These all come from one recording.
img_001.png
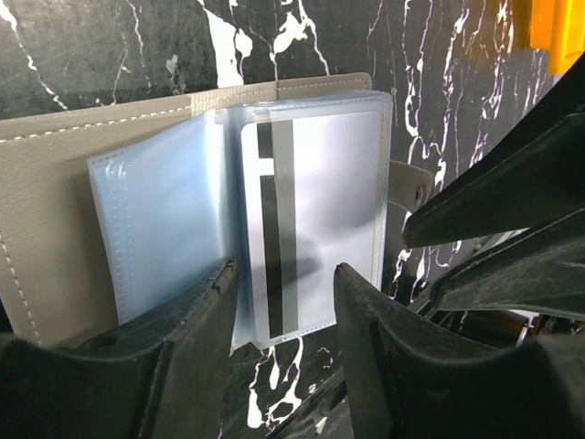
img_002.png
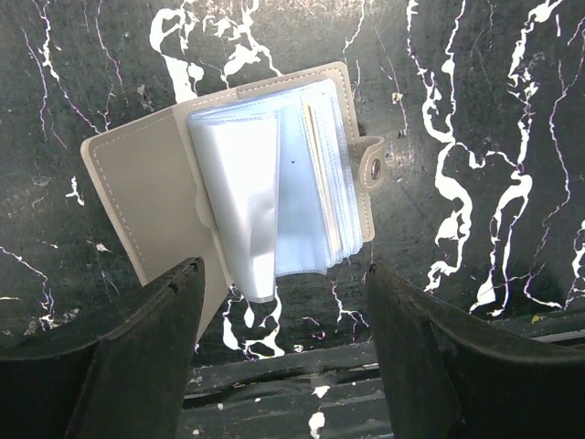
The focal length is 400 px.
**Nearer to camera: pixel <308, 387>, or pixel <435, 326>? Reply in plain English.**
Pixel <435, 326>.

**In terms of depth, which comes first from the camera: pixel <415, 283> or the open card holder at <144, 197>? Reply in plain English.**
The open card holder at <144, 197> sits closer.

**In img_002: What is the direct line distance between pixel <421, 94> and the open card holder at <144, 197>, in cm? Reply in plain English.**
Close to 15.6 centimetres.

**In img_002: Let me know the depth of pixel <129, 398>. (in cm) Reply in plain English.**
Approximately 8.1 centimetres.

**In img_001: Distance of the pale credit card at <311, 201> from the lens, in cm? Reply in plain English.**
It's roughly 14.7 centimetres from the lens.

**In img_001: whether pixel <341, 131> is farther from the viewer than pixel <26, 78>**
yes

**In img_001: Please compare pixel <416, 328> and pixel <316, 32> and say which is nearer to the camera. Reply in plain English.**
The closer one is pixel <416, 328>.

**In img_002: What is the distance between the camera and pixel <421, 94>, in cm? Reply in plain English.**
Looks like 21.9 centimetres.

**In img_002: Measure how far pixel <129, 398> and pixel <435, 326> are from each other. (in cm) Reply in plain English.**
Looks like 6.6 centimetres.

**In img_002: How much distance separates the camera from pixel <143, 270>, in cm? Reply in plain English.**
Depth: 15.8 centimetres.

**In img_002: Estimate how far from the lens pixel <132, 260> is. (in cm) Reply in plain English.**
Maybe 15.4 centimetres.

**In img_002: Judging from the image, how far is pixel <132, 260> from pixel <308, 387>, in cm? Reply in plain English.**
Roughly 18.7 centimetres in a straight line.

